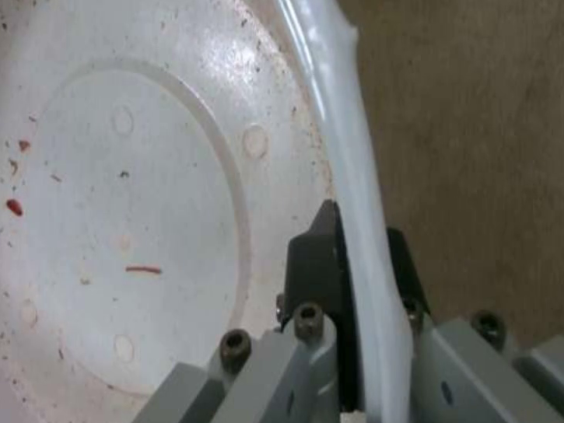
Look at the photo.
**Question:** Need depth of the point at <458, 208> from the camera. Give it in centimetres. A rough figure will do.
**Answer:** Approx. 69 cm.

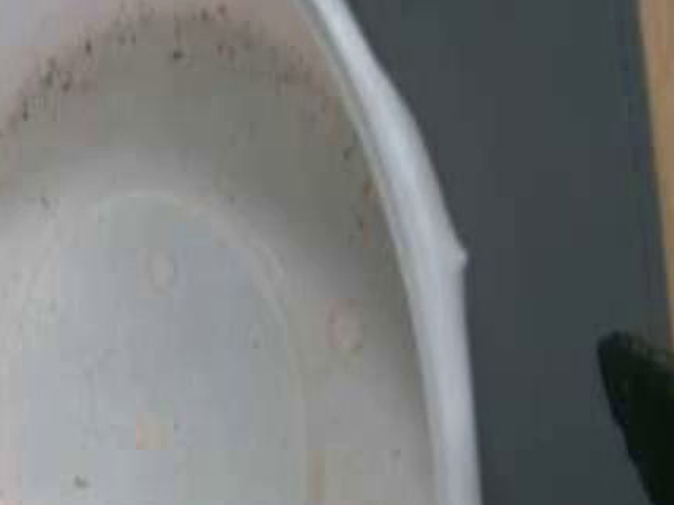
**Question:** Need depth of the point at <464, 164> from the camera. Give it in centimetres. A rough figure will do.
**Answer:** Approx. 20 cm.

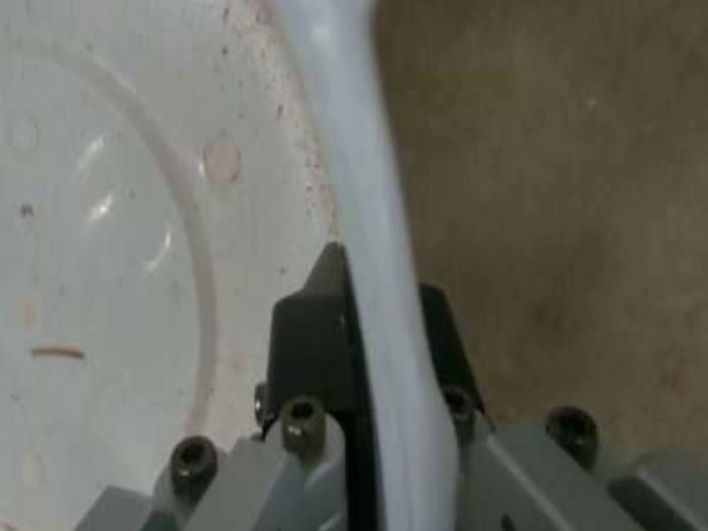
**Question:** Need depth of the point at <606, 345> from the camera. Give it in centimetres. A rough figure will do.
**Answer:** Approx. 67 cm.

